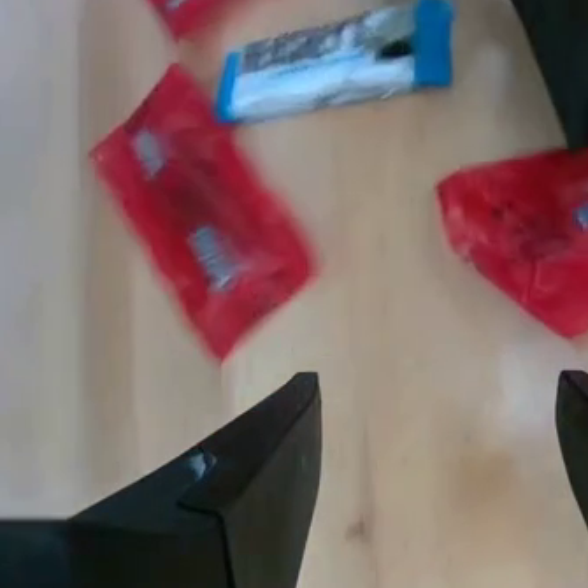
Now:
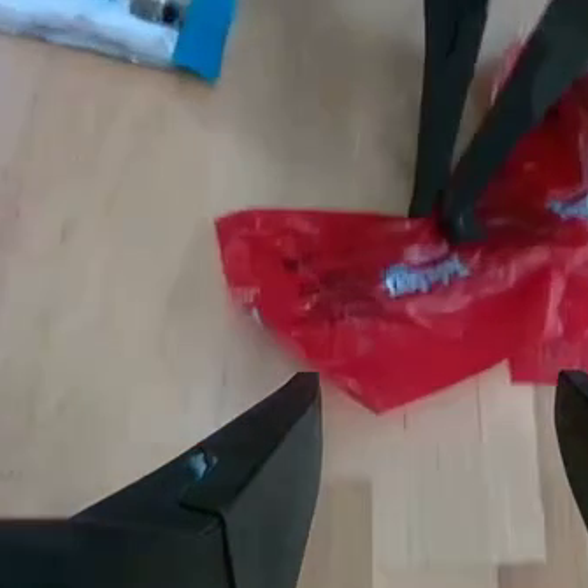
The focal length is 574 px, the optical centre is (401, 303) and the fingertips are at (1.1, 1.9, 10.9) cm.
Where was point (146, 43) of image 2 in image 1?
[393, 77]
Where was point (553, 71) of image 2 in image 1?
out of view
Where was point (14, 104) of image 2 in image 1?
[324, 160]
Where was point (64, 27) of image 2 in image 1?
[337, 92]
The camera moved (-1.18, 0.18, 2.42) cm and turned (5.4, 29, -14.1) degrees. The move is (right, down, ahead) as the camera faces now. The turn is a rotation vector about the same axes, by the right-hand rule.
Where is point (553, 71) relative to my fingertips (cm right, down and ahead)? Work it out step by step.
In image 1: out of view, so can't triangulate
Depth ≈ 14.6 cm
Right of the camera = (x − centre x) × depth / focal length = (553 − 401) × 14.6 / 574 = 3.9 cm
Down from the camera = (y − centre y) × depth / focal length = (71 − 303) × 14.6 / 574 = -5.9 cm
Offset = (right, down, depth) − fingertips = (3.9, -5.9, 14.6) − (1.1, 1.9, 10.9) = (2.8, -7.8, 3.7) cm
Is that point where the fingertips would close? no
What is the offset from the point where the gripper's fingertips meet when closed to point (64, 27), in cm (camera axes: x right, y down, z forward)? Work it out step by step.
In image 1: (337, 92)
Lens distortion: small
Corrected for the turn = (337, 92) rotated by (-5.4, -29, 14.1) degrees = (68, 70)
Shift in y = 70 − 27 = 43 px
Pixels from centre = 70 − 303 = -233 px
Depth = (focal length × move down − pixels from centre × move ahead) / shift = (574 × 0.18 − (-233) × 2.42) / 43 = (103.32 − (-563.86)) / 43 = 667.18 / 43 = 15.5 cm
Right of the camera ≈ -9.3 cm
Down from the camera ≈ -7.6 cm
Offset = (right, down, depth) − fingertips = (-9.3, -7.6, 15.5) − (1.1, 1.9, 10.9) = (-10.4, -9.5, 4.6) cm
Is that point where the fingertips would close? no
